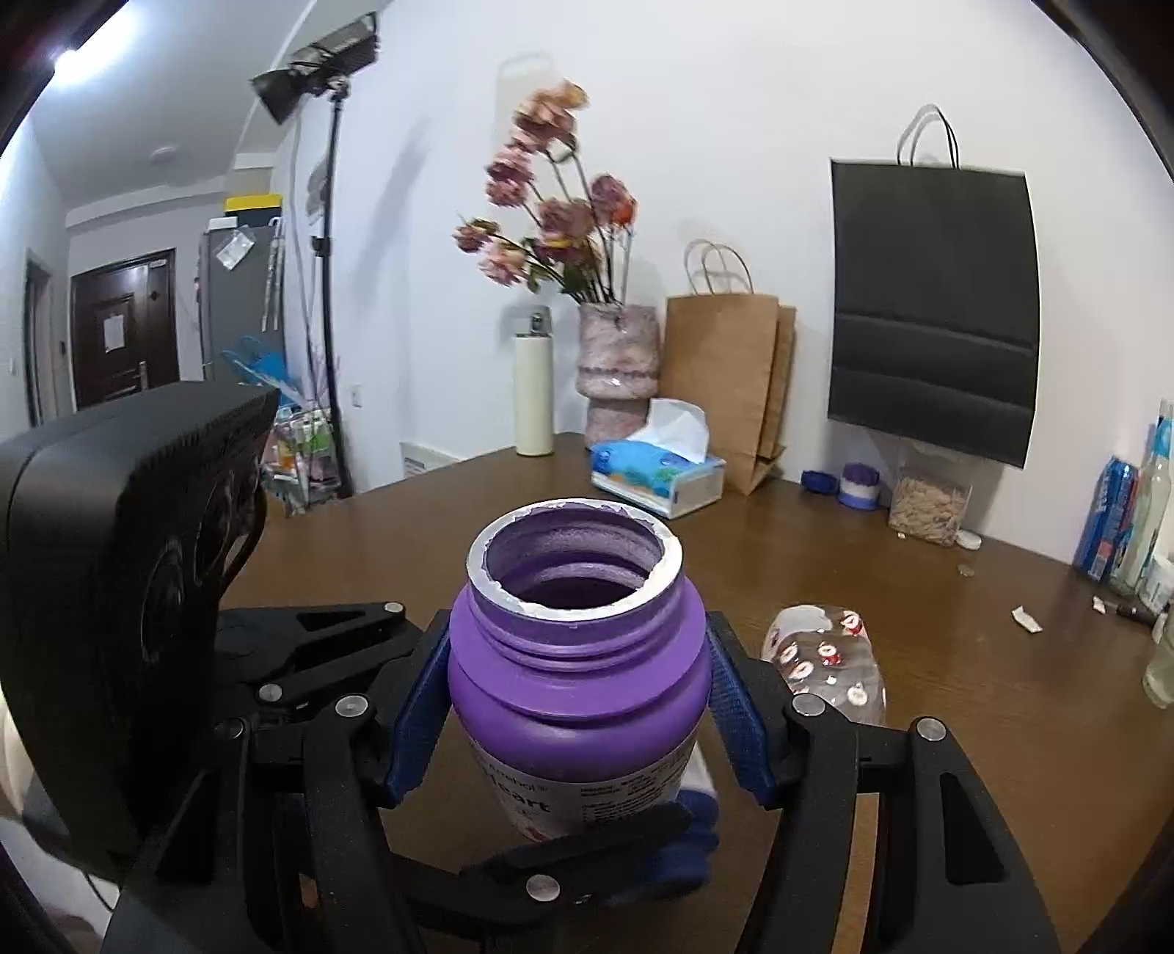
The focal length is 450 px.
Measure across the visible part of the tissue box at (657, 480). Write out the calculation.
Real size ≈ 16.3 cm
Edges: (591, 467), (721, 494)
Size in pixels = sqrt((721 - 591)^2 + (494 - 467)^2) = 133 px
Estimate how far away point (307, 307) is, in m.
1.81
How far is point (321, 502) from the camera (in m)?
1.67
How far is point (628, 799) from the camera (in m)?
0.09
